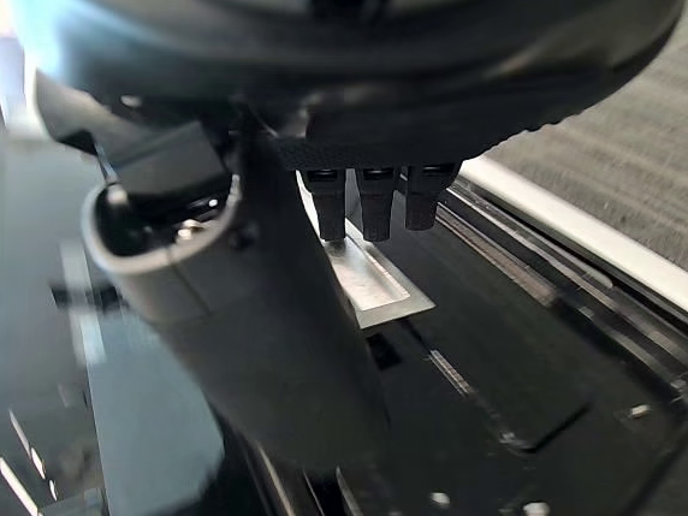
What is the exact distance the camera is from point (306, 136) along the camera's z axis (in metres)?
0.061

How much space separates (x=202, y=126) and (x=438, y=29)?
0.033m

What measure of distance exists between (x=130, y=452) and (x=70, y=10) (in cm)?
18.3

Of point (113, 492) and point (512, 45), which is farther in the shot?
point (113, 492)

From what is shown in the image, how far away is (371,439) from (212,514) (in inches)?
4.28

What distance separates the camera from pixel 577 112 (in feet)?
0.199

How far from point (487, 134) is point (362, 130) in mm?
22

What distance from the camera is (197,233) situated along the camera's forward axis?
51 mm

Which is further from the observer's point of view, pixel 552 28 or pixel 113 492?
pixel 113 492

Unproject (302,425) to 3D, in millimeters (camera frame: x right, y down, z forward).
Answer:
(-8, 34, 72)

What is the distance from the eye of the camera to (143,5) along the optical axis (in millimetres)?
42

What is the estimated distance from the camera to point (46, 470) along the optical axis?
0.160 meters

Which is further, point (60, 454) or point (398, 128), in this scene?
point (60, 454)

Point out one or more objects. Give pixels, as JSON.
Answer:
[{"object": "dishwasher door", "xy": [499, 365]}, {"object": "silver latch plate", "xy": [374, 284]}]

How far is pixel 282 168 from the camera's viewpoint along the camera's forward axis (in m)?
0.062

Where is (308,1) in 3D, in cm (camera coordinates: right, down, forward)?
(-0.4, -2.9, 4.2)

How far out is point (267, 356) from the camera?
0.062 m

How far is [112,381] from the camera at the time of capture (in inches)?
7.24
